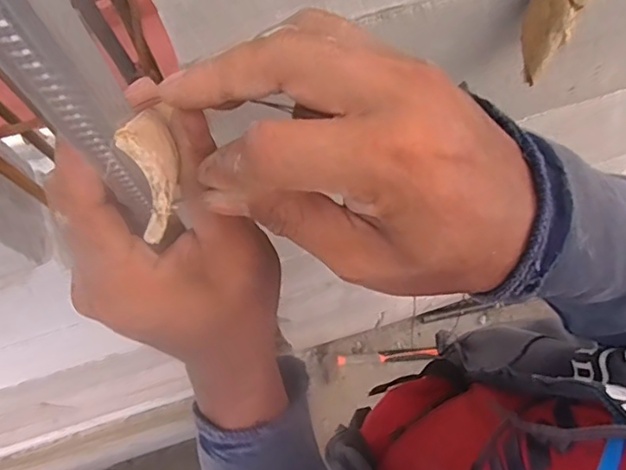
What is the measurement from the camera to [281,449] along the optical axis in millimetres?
319

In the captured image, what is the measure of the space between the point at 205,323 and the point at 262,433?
0.304 ft

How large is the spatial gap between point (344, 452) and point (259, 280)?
30.0 centimetres

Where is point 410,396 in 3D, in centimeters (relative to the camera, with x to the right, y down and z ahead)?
(9.6, 15.8, 53.1)

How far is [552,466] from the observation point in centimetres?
29.2

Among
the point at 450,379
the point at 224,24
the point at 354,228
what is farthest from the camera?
the point at 450,379

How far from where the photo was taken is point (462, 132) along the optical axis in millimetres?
194

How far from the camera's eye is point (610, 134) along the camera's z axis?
661 millimetres

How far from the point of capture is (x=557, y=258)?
0.225 meters

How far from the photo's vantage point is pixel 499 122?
236 millimetres

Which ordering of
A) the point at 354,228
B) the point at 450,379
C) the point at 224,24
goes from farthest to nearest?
1. the point at 450,379
2. the point at 224,24
3. the point at 354,228

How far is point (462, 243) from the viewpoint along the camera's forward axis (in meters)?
0.202

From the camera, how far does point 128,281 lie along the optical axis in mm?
231

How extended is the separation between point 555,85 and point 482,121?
337 millimetres

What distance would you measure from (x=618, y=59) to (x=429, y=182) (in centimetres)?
39.9

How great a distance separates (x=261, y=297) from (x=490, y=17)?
243 mm

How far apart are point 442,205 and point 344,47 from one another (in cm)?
6.4

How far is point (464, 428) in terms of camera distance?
0.430 m

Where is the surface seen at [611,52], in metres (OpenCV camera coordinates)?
(0.252, -0.151, 0.473)

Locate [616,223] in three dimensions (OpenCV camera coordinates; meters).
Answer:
(0.135, -0.004, 0.243)

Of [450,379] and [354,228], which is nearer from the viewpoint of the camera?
[354,228]

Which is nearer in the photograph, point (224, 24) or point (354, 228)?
point (354, 228)
